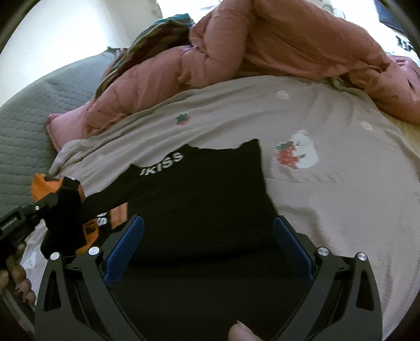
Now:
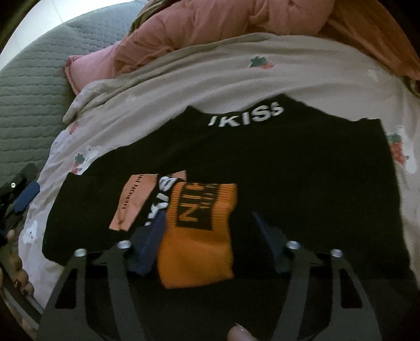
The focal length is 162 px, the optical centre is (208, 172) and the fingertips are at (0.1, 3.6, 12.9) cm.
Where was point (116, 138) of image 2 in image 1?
[92, 187]
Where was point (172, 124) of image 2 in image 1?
[123, 175]
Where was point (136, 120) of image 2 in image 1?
[103, 174]
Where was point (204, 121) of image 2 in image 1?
[139, 172]
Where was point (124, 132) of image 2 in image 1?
[96, 183]
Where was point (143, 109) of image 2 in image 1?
[107, 166]
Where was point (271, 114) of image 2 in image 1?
[173, 162]
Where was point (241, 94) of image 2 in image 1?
[164, 149]
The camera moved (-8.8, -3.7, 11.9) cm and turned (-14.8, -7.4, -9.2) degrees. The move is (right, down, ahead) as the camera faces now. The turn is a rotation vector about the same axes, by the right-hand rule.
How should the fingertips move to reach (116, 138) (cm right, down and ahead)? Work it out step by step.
Same point in image 1: (92, 187)
Lens distortion: too large to triangulate
Estimated depth ≈ 25.6 cm
Right of the camera ≈ -16.7 cm
Down from the camera ≈ -6.3 cm
From the fingertips = (right, down, depth) − fingertips = (-16.7, -6.3, 25.6) − (0.1, 3.6, 12.9) = (-16.8, -9.9, 12.7) cm
Between the fingers? no
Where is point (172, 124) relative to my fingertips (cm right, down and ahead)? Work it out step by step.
Same point in image 1: (123, 175)
Lens distortion: too large to triangulate
Estimated depth ≈ 20.7 cm
Right of the camera ≈ -4.8 cm
Down from the camera ≈ -6.5 cm
From the fingertips = (right, down, depth) − fingertips = (-4.8, -6.5, 20.7) − (0.1, 3.6, 12.9) = (-4.9, -10.1, 7.8) cm
Between the fingers? no
